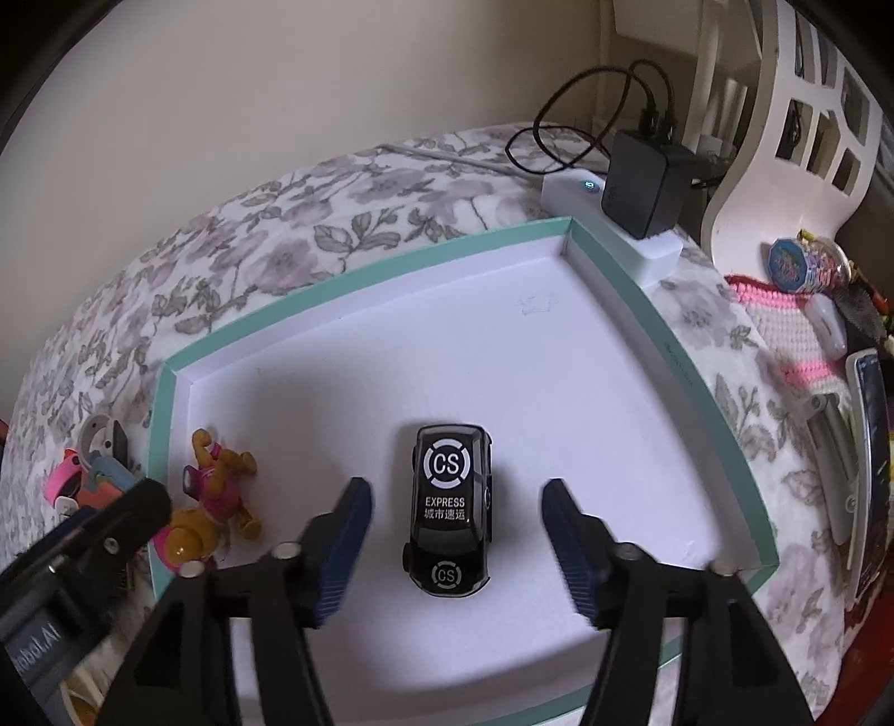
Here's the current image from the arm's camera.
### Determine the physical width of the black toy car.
About 30 millimeters.

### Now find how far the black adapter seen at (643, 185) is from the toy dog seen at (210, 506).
Close to 286 millimeters.

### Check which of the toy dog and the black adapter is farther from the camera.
The black adapter is further away.

